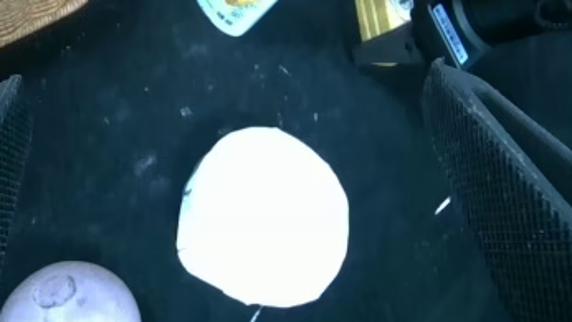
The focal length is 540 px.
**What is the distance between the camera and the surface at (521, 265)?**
10.0 centimeters.

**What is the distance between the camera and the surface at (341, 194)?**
35.0 centimeters.

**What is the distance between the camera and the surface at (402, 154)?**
43.3 centimeters.

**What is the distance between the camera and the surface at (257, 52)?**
38.9 centimeters.

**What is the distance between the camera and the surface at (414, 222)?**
42.0 centimeters.

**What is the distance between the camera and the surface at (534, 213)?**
9.4 centimeters.

